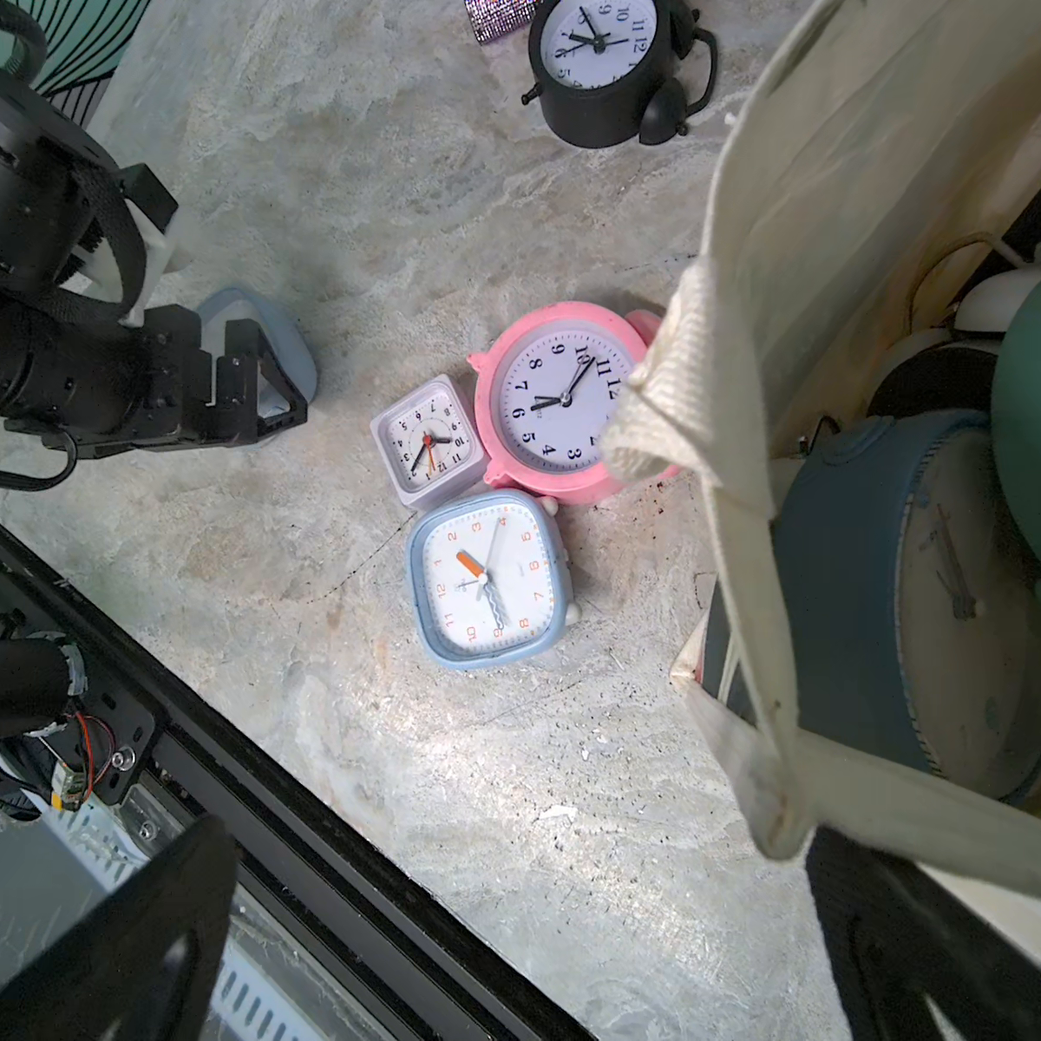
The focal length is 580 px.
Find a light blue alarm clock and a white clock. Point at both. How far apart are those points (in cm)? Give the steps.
Light blue alarm clock: at (488, 576), depth ~ 34.4 cm
White clock: at (424, 435), depth ~ 36.8 cm
Offset in the image plane ~ 9.0 cm
Depth offset = 36.8 - 34.4 = 2.4 cm
Distance = sqrt(offset in the image plane**2 + depth offset**2) = sqrt(9.0**2 + 2.4**2) = 9.3 cm
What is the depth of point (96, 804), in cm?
41.7
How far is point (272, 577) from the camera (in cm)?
41.2
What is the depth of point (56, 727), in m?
0.422
